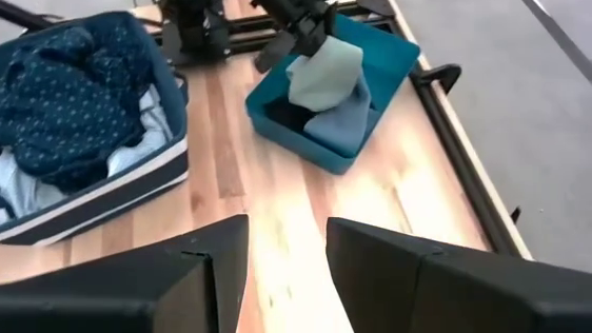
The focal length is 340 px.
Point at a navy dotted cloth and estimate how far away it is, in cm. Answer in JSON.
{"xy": [59, 111], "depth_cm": 39.7}
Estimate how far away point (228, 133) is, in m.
0.573
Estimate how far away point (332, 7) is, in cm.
43.0
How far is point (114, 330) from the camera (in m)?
0.036
